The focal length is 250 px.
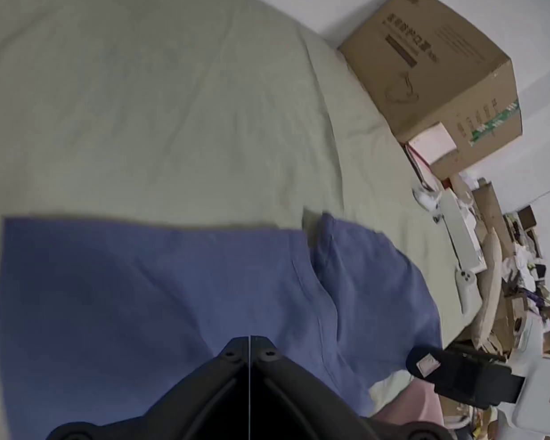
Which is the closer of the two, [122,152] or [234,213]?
[122,152]

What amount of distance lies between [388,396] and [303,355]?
0.177 metres

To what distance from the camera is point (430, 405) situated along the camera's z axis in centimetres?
24.7

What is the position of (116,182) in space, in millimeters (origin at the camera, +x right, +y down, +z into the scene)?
(-115, -29, 160)

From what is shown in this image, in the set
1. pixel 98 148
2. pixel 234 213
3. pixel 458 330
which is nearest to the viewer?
pixel 98 148

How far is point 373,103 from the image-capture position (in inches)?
30.57

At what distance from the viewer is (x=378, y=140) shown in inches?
22.67

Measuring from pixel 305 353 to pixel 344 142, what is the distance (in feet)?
1.181

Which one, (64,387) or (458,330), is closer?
(64,387)

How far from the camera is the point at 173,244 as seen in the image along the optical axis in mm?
165

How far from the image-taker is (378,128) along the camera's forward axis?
24.71 inches

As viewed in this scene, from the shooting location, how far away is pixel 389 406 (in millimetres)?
252

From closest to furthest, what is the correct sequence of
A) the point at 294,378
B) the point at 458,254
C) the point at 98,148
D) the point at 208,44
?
the point at 294,378 < the point at 98,148 < the point at 208,44 < the point at 458,254

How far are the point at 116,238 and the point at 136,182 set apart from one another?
0.163ft

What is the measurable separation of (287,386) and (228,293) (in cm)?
11.0

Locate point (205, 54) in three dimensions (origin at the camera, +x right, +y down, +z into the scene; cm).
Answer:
(-9.4, -24.0, 30.6)

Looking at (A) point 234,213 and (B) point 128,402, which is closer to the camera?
(B) point 128,402

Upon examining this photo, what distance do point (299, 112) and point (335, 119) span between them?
111 mm

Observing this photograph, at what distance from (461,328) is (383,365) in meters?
0.485

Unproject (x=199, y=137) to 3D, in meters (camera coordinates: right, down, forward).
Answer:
(-0.071, -0.080, 0.228)

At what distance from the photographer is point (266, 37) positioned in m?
0.487

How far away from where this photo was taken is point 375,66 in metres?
0.832

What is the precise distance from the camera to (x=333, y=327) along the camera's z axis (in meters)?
0.205
